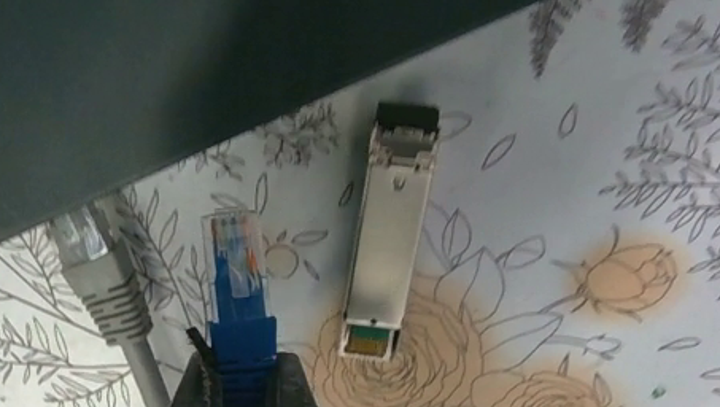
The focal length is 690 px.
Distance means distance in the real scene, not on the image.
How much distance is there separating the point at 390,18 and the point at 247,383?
0.068 metres

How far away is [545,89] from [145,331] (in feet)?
0.329

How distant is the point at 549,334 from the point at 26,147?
12.4 cm

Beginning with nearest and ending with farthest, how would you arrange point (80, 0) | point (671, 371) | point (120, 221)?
point (80, 0), point (120, 221), point (671, 371)

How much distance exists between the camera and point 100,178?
5.31 inches

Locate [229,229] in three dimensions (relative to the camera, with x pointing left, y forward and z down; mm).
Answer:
(26, 135, 5)

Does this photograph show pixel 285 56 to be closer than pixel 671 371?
Yes

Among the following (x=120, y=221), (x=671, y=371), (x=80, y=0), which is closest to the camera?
(x=80, y=0)

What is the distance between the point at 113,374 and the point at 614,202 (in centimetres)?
12.4

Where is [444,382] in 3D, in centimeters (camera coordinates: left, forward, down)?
(-2.0, 17.0, 4.4)

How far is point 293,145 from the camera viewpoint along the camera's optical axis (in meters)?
0.153

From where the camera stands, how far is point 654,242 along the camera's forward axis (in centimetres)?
16.4

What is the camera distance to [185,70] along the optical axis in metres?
0.124

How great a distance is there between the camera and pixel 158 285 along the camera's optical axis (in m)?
0.159

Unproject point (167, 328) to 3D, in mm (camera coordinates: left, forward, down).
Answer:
(47, 162, 30)

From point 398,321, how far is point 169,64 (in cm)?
7.4

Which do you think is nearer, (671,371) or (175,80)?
(175,80)

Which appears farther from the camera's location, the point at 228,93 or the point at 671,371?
the point at 671,371

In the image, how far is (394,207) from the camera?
5.82 inches

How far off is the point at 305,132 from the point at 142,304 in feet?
0.173

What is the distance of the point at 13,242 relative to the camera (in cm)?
15.3

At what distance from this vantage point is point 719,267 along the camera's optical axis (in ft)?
0.548

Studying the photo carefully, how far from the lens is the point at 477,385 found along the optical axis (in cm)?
17.1
